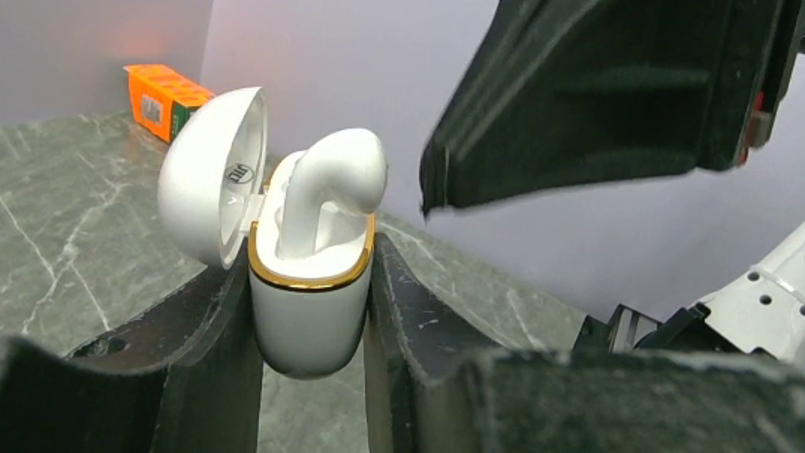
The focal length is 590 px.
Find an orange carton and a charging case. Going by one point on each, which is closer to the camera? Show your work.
Orange carton: pixel (163, 97), depth ~ 79.6 cm
Charging case: pixel (217, 202), depth ~ 10.0 cm
Compare the depths: 10.0 < 79.6
Closer: charging case
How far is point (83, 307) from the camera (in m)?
0.488
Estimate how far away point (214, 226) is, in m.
0.101
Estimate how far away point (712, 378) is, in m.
0.033
